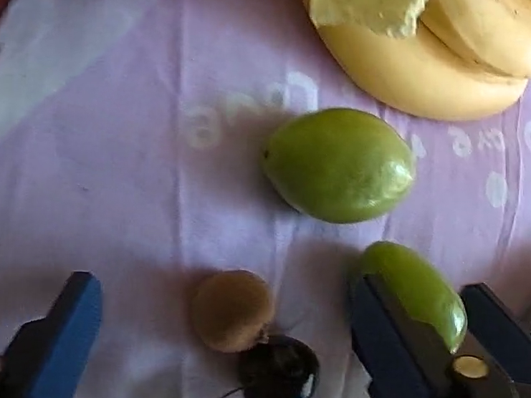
(1) i wonder if the small brown round fruit is wider than 4cm
[A] Yes [B] No
Solution: B
